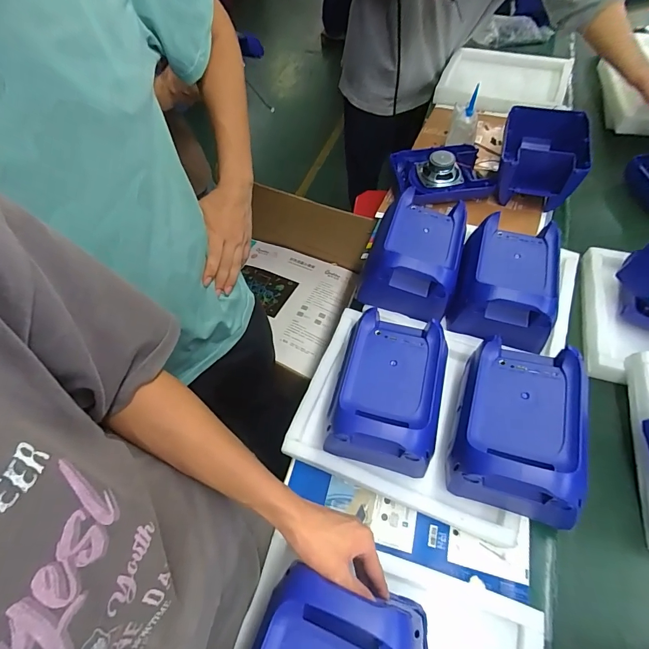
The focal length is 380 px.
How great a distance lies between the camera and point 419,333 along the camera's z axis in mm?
631

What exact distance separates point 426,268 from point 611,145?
0.889 m

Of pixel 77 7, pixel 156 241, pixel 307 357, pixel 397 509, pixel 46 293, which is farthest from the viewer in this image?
pixel 307 357

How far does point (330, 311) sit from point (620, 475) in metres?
0.735

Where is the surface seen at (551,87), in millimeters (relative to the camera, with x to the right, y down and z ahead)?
(727, -760, 1216)

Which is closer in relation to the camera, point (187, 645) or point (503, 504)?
point (187, 645)

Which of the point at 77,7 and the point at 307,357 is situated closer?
the point at 77,7

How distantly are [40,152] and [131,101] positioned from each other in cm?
10.7

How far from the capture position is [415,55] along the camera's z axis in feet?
3.592

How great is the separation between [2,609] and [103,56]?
1.467ft

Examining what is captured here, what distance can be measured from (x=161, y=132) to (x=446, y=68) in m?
1.186

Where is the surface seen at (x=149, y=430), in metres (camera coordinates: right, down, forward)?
(-0.169, 0.102, 0.366)

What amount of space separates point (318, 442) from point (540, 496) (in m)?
0.311

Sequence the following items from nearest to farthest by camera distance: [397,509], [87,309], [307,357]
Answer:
[87,309] → [397,509] → [307,357]

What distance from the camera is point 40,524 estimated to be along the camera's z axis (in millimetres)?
216

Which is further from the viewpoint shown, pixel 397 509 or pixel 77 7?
pixel 397 509

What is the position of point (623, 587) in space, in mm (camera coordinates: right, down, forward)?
(426, 374, 540)

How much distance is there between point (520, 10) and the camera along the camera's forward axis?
4.253 feet

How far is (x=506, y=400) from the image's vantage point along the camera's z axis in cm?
53.0

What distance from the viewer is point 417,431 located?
49.7 centimetres

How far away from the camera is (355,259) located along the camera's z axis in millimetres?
1129

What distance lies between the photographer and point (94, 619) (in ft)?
0.859

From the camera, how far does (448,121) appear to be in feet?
3.674
